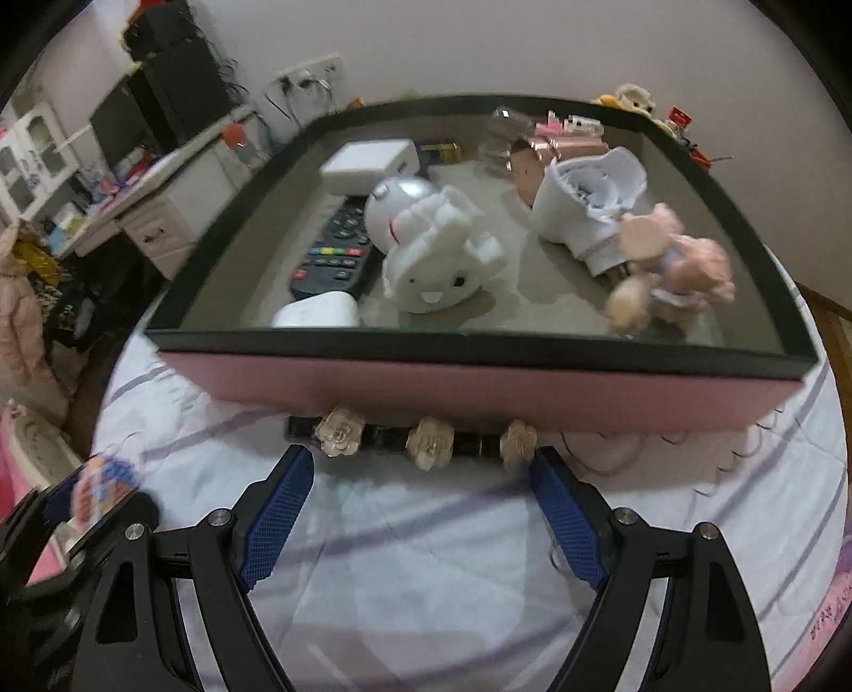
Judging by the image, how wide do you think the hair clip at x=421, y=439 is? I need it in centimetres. 1.5 cm or so.
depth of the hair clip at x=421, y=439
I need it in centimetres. It's 10.8 cm away.
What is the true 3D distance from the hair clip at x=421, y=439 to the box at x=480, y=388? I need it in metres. It's about 0.029 m.
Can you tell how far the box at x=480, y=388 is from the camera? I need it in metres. Depth: 0.093 m.
